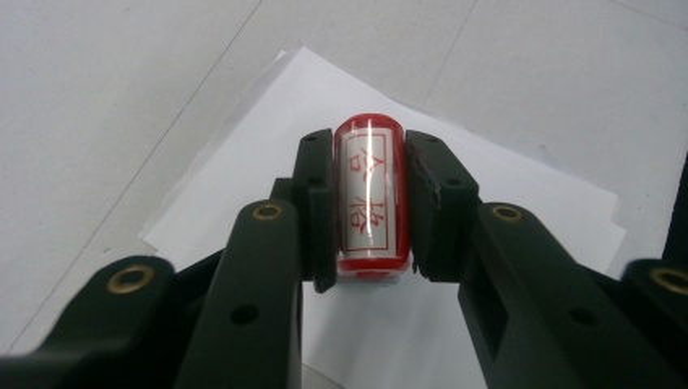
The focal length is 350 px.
| deeper object, the spot at pixel (184, 221) vs the spot at pixel (304, 23) | the spot at pixel (304, 23) |
| camera depth of the spot at pixel (195, 140) | 0.148 meters |
| 3D dist the spot at pixel (304, 23) to the spot at pixel (670, 125) | 0.169 meters |
| est. distance the spot at pixel (216, 133) to the spot at pixel (372, 302) | 0.094 meters |
